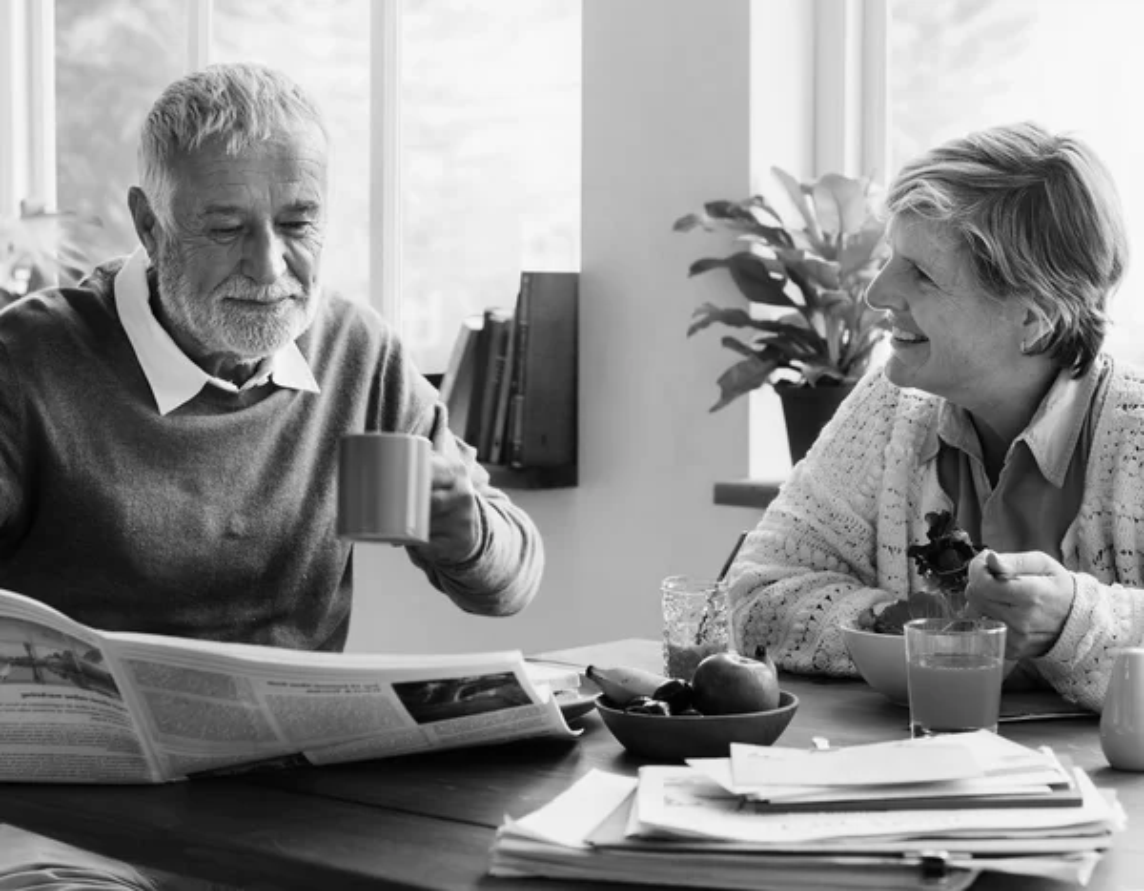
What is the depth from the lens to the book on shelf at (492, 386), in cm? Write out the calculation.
Opposite edges: (499, 309), (482, 462)
Actual size across the view ~ 36.1 cm
Apparent size = sqrt((499 - 482)**2 + (462 - 309)**2) = 154 px
Focal length ~ 1570 px
Distance = focal length * actual size / apparent size = 1570 * 36.1 / 154 = 368.0 cm
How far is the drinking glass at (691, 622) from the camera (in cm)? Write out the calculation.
Opposite edges: (686, 577), (690, 681)
Actual size across the view ~ 11.6 cm
Apparent size = sqrt((690 - 686)**2 + (681 - 577)**2) = 104 px
Distance = focal length * actual size / apparent size = 1570 * 11.6 / 104 = 175.1 cm
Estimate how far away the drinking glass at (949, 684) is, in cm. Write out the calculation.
Opposite edges: (955, 620), (955, 732)
Actual size across the view ~ 10.3 cm
Apparent size = 732 - 620 = 112 px
Distance = focal length * actual size / apparent size = 1570 * 10.3 / 112 = 144.4 cm
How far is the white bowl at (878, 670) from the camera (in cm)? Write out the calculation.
Opposite edges: (900, 634), (900, 704)
Actual size across the view ~ 7.4 cm
Apparent size = 704 - 634 = 70 px
Distance = focal length * actual size / apparent size = 1570 * 7.4 / 70 = 166.0 cm
